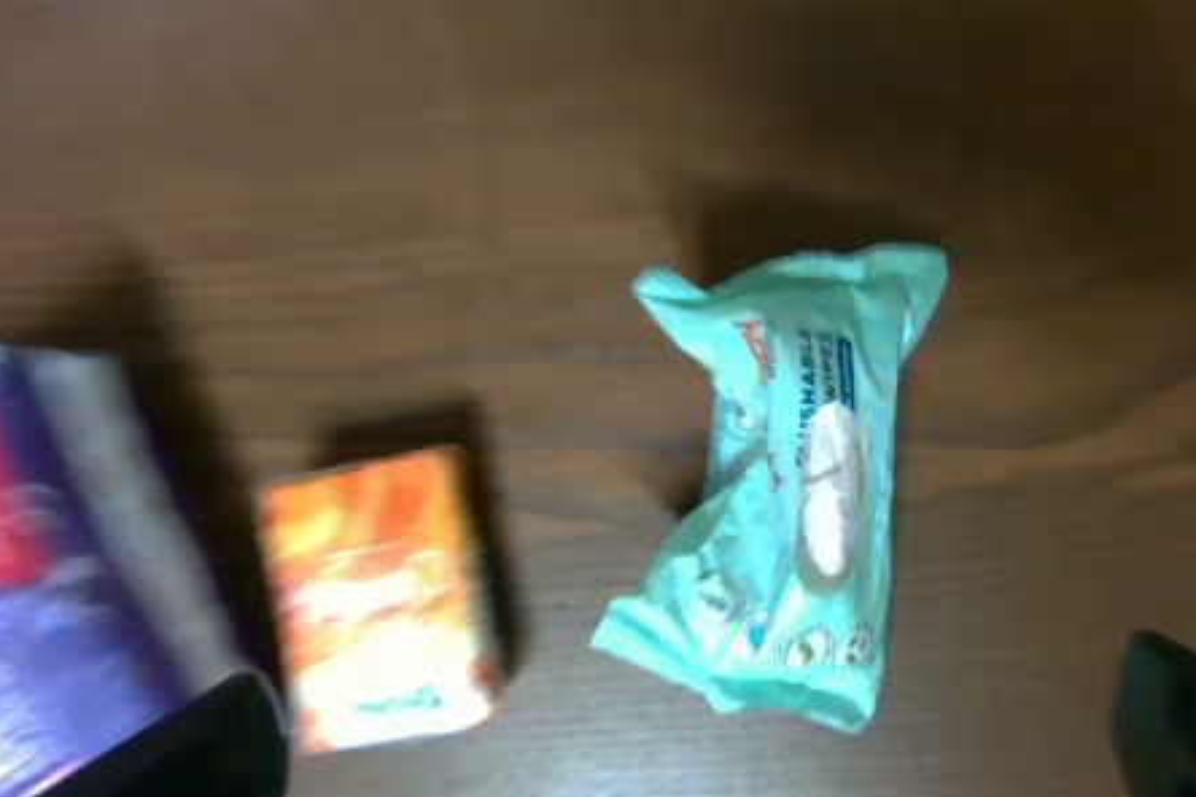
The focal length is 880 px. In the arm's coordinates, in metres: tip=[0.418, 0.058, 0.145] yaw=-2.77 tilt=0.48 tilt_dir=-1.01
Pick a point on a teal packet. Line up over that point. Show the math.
Teal packet: at (750, 623)
Spot straight below the gripper: (723, 581)
Error right in the picture ≈ 0.006 m
Error up in the picture ≈ -0.010 m
Picture right, in the arm's axes = (cos(yaw), sin(yaw)) = (cos(-2.77), sin(-2.77)) = (-0.932, -0.363)
Picture up, in the arm's axes = (-sin(yaw), cos(yaw)) = (0.363, -0.932)
Move = error right × picture right + error up × picture up = 0.006 × (-0.932, -0.363) + (-0.010) × (0.363, -0.932) = (-0.009, 0.007) m
Target = tip + move = (0.418, 0.058) + (-0.009, 0.007) = (0.409, 0.065) m
Length of the move = √((-0.009)² + 0.007²) = 0.011 m
Lined up before the move (within 0.02 m)? 0.011 < 0.02, so yes
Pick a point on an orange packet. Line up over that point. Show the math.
Orange packet: at (367, 526)
Spot straight below the gripper: (723, 581)
Error right in the picture ≈ -0.092 m
Error up in the picture ≈ 0.011 m
Picture right, in the arm's axes = (cos(yaw), sin(yaw)) = (cos(-2.77), sin(-2.77)) = (-0.932, -0.363)
Picture up, in the arm's axes = (-sin(yaw), cos(yaw)) = (0.363, -0.932)
Move = error right × picture right + error up × picture up = -0.092 × (-0.932, -0.363) + 0.011 × (0.363, -0.932) = (0.090, 0.023) m
Target = tip + move = (0.418, 0.058) + (0.090, 0.023) = (0.508, 0.081) m
Length of the move = √(0.090² + 0.023²) = 0.093 m
Lined up before the move (within 0.02 m)? 0.093 ≥ 0.02, so no
